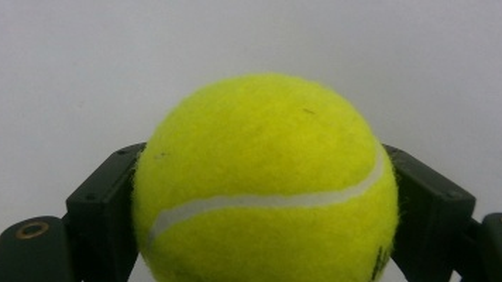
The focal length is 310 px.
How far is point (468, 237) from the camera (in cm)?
7.1
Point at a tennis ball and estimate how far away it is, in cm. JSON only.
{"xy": [265, 206], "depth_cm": 5.9}
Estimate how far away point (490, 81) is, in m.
0.160
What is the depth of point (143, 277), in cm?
14.8
